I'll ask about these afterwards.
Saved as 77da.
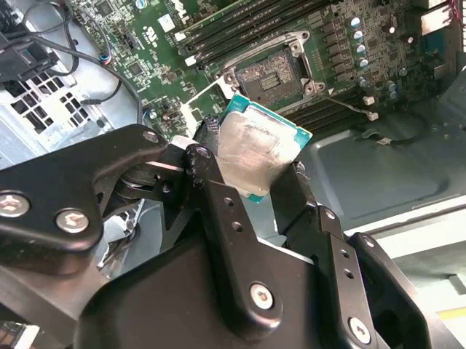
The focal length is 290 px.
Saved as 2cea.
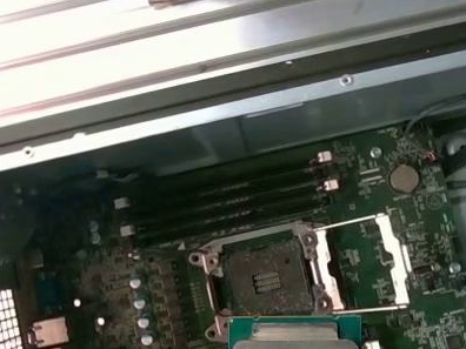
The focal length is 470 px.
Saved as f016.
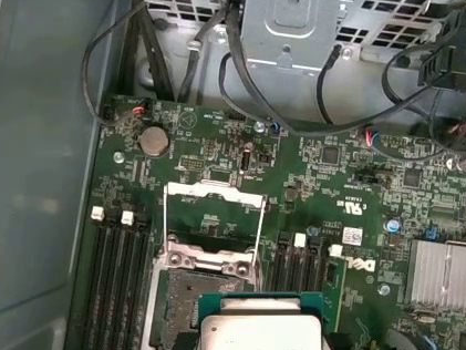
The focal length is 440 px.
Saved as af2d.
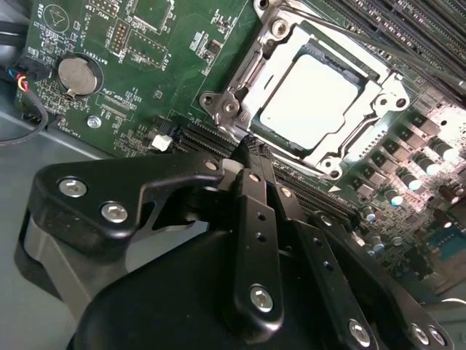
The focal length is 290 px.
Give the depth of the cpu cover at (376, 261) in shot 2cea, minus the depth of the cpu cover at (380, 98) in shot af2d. 17.3 centimeters
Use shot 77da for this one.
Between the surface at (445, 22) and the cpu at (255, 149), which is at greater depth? The surface at (445, 22)
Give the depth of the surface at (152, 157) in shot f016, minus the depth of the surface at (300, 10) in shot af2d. 17.2 centimeters
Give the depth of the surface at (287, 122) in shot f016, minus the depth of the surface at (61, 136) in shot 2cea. 8.3 centimeters
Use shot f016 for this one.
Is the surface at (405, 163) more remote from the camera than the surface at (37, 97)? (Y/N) Y
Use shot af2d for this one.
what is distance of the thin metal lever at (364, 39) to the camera ~14.4 centimeters
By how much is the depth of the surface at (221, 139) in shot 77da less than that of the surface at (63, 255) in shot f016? 14.2 centimeters
